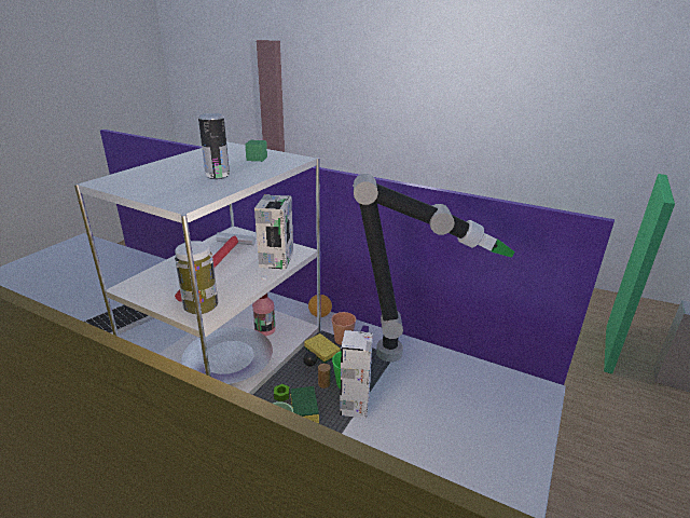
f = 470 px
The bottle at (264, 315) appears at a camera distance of 1.364 m.
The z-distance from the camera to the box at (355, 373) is 1.083 m.
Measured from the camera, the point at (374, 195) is 1.101 m away.
